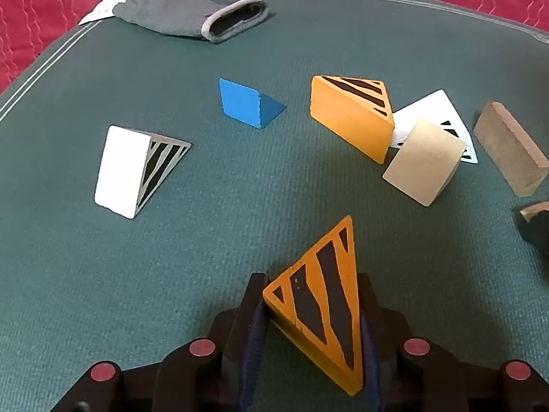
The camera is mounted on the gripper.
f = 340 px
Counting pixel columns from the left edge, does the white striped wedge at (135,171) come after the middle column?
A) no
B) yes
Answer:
A)
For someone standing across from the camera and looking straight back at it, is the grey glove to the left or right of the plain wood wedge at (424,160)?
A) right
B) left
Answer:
A)
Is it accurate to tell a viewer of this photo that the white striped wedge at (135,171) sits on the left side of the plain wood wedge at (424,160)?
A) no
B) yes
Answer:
B)
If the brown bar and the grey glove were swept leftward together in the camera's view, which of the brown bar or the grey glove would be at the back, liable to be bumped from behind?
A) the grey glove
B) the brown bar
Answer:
B)
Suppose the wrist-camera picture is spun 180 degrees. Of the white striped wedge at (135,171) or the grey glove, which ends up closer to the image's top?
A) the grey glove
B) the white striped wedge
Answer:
B)
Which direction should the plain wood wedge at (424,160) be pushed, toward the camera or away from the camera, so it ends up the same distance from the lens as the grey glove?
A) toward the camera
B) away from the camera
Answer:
B)
